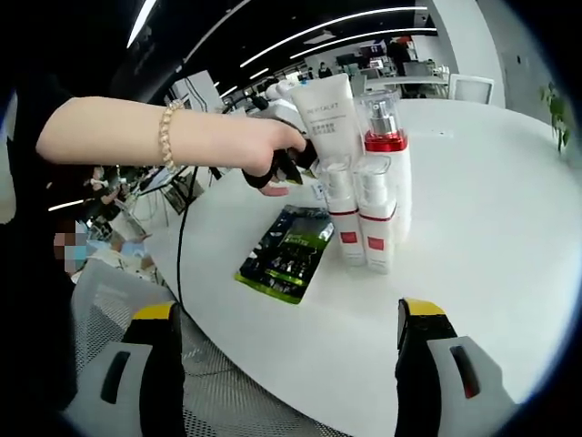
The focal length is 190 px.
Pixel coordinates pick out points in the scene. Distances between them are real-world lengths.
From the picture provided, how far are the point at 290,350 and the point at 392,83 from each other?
2558 mm

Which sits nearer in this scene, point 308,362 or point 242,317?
point 308,362

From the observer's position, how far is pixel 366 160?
0.131m

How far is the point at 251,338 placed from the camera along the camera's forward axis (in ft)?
0.602

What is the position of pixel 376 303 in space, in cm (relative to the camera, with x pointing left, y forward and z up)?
(-8.7, 16.4, -8.3)

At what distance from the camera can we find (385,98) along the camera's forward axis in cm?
11.3

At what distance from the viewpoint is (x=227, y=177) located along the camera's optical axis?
0.667 m

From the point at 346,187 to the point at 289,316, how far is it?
5.73 inches

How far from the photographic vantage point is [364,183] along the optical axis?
128 millimetres

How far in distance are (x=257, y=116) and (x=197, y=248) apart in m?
0.287

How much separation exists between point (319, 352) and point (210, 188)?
0.629 metres

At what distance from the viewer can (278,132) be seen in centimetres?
20.4

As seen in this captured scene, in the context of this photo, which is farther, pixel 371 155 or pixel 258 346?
pixel 258 346

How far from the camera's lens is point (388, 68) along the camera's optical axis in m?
2.961

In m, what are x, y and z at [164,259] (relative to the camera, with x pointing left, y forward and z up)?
(0.310, 0.404, -0.099)

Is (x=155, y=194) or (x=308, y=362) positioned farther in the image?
(x=155, y=194)

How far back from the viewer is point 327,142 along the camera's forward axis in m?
0.171

